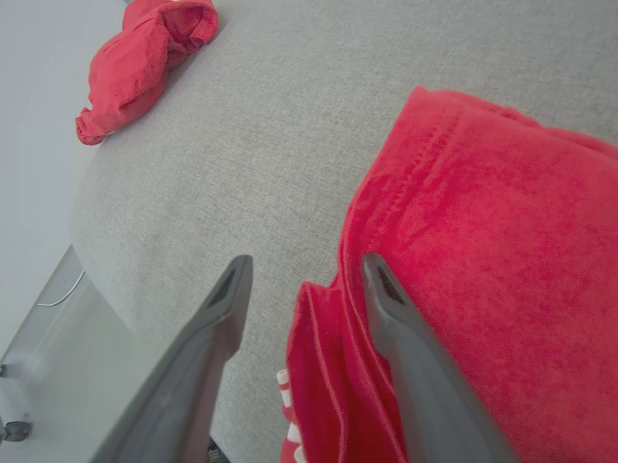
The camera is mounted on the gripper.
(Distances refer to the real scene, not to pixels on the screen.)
Between the spot at (x=268, y=417) and the spot at (x=269, y=309), the distance is 5.8 centimeters.
In this photo, of the spot at (x=8, y=97) and the spot at (x=269, y=309), the one closer to the camera is the spot at (x=269, y=309).
Looking at the spot at (x=257, y=224) and the spot at (x=274, y=424), what sits nearer the lens is the spot at (x=274, y=424).
From the viewpoint of this photo, the spot at (x=124, y=307) is 27.3 centimeters away.
